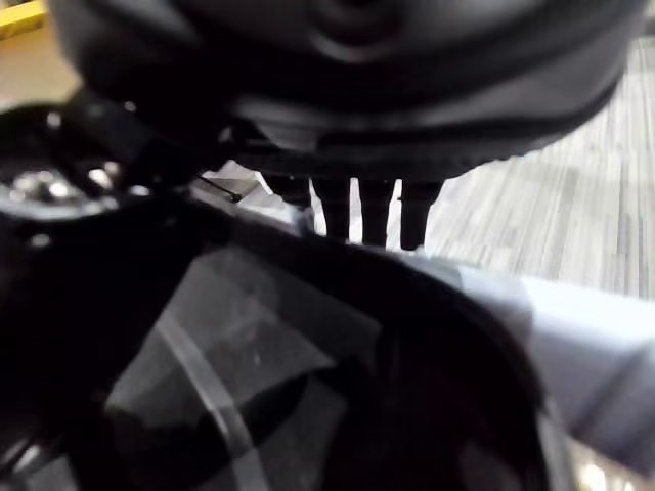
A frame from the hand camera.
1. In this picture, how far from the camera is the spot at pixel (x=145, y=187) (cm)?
Around 6.3cm.
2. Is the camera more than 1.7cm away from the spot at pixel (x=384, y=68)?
Yes.
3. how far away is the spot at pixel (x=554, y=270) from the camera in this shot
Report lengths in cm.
71.3cm, roughly.
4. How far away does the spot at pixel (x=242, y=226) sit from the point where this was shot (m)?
I'd say 0.121m.
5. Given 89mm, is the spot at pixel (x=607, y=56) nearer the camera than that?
Yes.
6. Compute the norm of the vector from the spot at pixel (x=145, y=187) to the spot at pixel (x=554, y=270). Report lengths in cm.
It's about 85.0cm.
